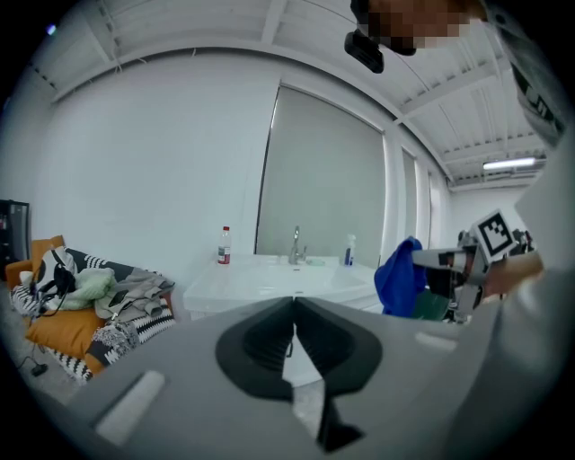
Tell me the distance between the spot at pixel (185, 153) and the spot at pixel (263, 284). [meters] around 0.959 m
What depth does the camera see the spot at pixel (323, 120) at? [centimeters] around 118.1 cm
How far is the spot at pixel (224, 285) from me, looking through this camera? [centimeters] around 43.0 cm
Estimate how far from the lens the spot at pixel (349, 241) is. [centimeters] around 95.6 cm
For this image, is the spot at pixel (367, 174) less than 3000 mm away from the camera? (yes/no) yes
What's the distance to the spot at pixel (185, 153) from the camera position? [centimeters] around 69.6 cm
